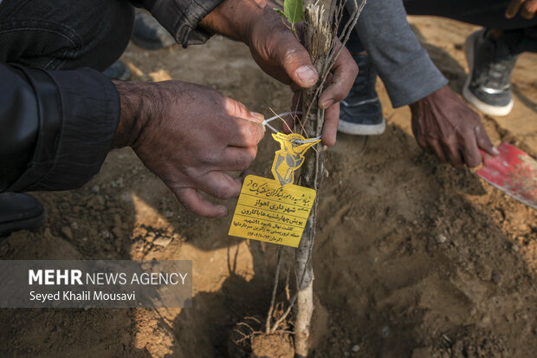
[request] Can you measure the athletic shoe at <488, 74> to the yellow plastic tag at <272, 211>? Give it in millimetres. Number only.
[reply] 532
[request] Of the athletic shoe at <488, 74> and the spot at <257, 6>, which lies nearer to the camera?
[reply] spot at <257, 6>
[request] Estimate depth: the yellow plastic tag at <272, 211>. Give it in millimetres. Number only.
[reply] 464
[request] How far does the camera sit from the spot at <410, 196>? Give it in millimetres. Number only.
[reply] 695
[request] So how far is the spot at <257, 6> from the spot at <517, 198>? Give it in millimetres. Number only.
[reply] 416
